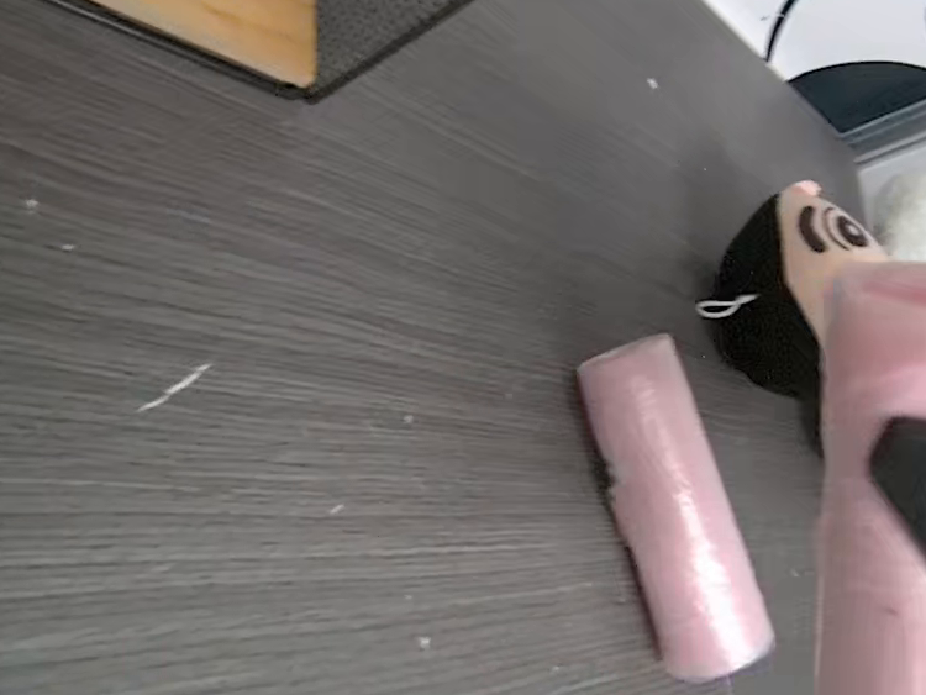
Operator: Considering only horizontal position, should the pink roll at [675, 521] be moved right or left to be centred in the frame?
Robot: Left.
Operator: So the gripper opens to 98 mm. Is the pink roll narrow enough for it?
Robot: Yes.
